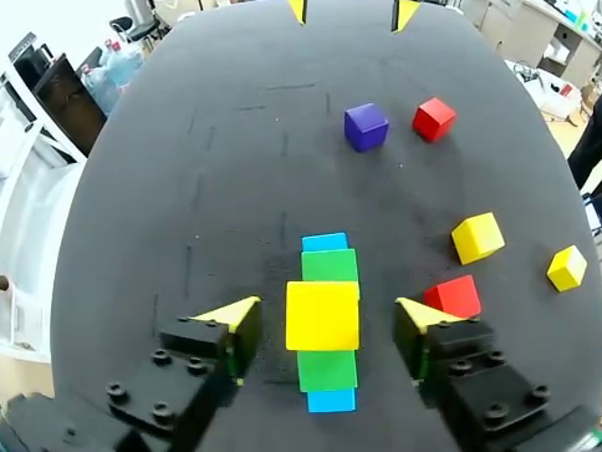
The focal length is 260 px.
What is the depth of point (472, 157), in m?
0.253
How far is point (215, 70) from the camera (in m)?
0.324
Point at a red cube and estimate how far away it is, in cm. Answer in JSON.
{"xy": [434, 117], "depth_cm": 23.6}
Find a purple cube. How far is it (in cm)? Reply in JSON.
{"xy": [366, 122], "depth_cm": 23.1}
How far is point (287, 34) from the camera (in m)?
0.364
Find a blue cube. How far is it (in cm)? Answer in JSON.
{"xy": [321, 402], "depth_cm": 13.0}
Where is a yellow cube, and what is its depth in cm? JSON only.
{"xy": [476, 238], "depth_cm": 18.1}
